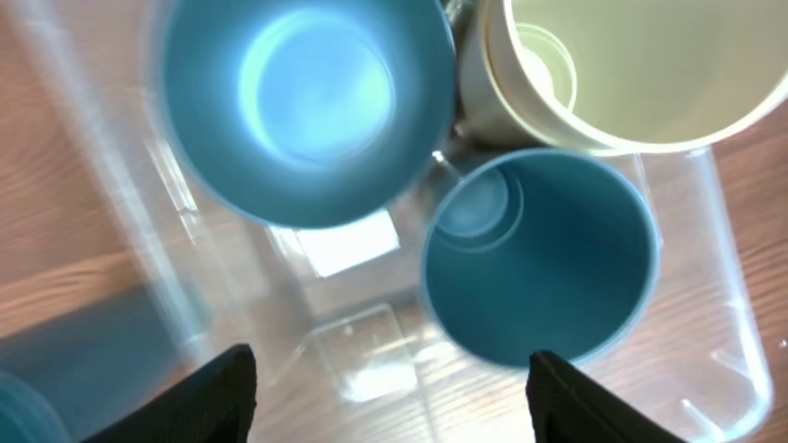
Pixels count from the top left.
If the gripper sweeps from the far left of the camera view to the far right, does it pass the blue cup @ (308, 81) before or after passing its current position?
before
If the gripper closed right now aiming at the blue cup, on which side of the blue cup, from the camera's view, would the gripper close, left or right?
right
